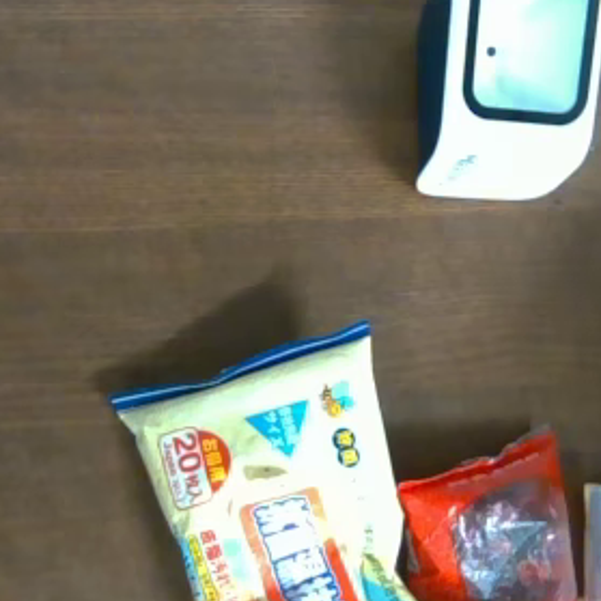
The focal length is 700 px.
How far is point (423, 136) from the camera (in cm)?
41.0
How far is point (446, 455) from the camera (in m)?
0.42
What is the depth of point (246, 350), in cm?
39.5
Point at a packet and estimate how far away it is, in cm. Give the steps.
Pixel: (261, 442)
Endpoints: (193, 589), (402, 515)
Size in pixels = sqrt((402 - 193)^2 + (589 - 515)^2) = 222 px
Actual size ≈ 11.2 cm
Distance = focal length * actual size / size in pixels = 700 * 11.2 / 222 = 35.3 cm
